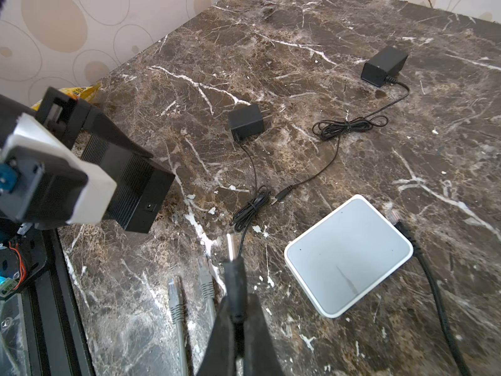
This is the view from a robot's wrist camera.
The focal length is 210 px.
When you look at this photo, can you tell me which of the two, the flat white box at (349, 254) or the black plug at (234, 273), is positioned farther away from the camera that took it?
The flat white box lies farther out.
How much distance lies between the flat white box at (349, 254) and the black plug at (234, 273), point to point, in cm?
16.7cm
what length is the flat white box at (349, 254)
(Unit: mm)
Maybe 105mm.
